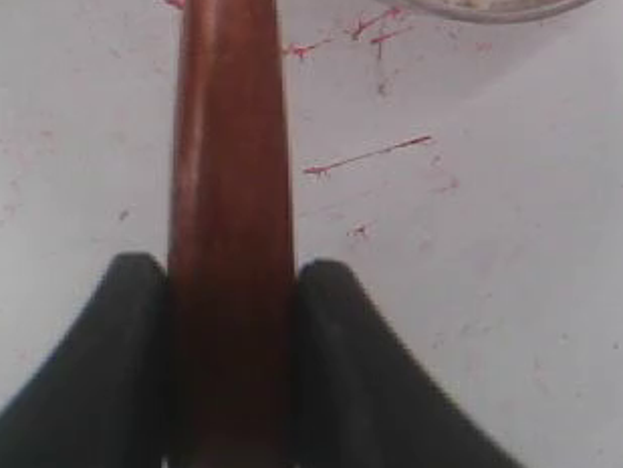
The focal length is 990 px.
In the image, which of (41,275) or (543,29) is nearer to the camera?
(41,275)

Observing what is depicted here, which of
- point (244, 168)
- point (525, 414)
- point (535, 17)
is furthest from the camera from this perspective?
point (525, 414)

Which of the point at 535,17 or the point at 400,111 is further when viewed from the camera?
the point at 400,111

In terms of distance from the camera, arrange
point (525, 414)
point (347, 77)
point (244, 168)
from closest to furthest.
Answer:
point (244, 168), point (347, 77), point (525, 414)

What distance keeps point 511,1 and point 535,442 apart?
0.564 feet

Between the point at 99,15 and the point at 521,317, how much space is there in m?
0.178

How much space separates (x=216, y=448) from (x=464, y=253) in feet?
0.773

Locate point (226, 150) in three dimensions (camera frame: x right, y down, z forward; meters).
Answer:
(-0.009, -0.009, 0.102)

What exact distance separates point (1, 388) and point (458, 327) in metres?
0.149

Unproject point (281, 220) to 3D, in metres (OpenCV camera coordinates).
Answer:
(-0.003, -0.001, 0.105)

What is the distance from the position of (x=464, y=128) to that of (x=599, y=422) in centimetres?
12.6

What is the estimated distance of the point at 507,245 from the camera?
0.339 m

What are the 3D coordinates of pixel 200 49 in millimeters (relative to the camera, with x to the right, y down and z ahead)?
(-12, -19, 102)

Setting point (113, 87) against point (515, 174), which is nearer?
point (113, 87)

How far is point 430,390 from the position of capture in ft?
0.319

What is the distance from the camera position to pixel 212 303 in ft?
0.340

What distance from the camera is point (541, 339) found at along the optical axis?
1.165 feet

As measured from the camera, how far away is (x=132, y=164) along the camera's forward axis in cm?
26.8

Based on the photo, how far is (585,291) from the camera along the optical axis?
36.1cm

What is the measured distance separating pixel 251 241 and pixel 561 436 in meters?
0.289

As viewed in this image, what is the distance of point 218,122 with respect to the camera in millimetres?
102

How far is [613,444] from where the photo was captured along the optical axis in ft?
1.257

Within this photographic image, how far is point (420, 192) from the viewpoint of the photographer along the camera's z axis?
0.317m
